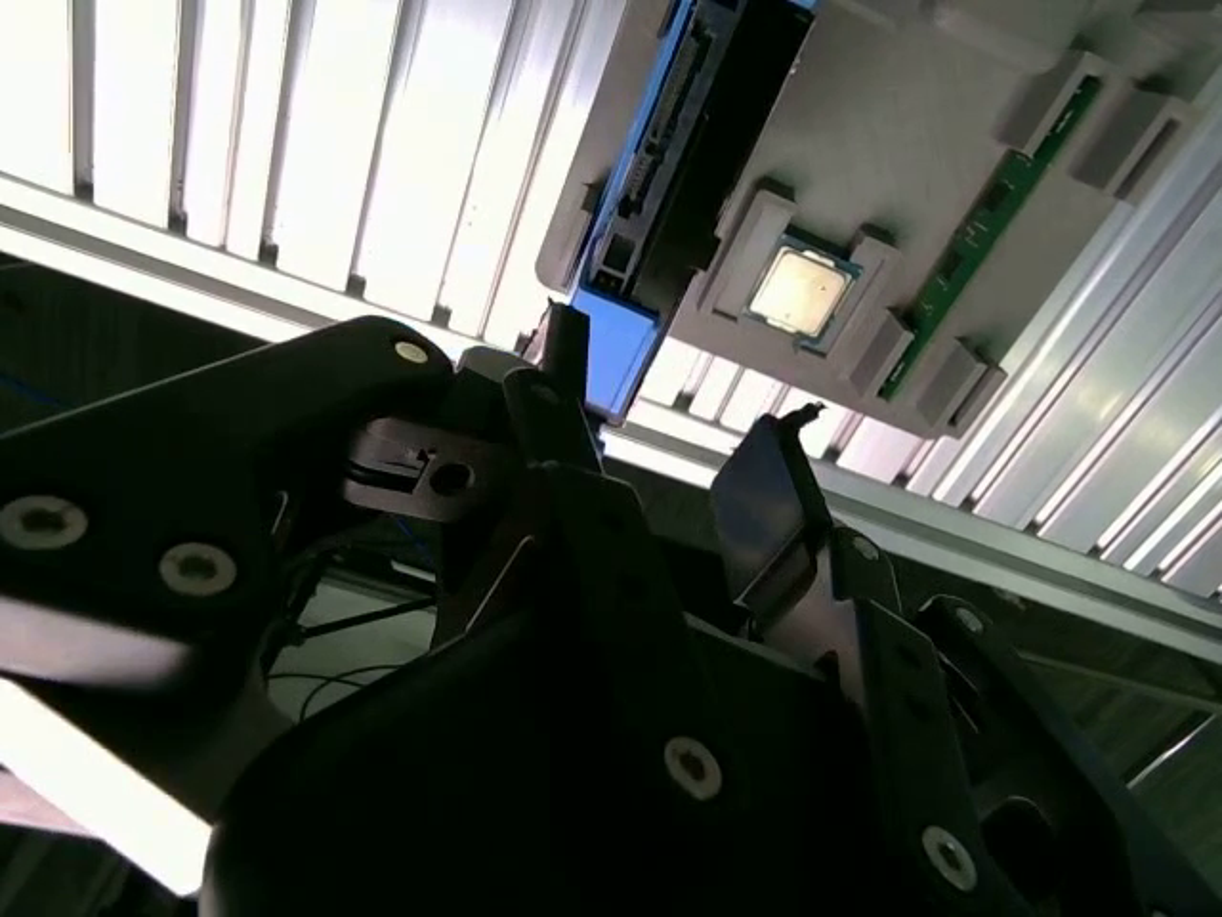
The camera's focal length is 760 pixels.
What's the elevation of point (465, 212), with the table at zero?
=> It's 0.000 meters up.
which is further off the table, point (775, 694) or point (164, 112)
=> Point (775, 694) is higher.
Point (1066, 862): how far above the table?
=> Its height is 0.268 meters.
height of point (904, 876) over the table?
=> Its height is 0.282 meters.
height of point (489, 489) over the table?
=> It's 0.233 meters up.
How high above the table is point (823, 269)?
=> It's 0.018 meters up.
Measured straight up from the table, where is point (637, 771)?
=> Its height is 0.281 meters.
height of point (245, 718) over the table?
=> It's 0.277 meters up.
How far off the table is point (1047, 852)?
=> It's 0.266 meters up.
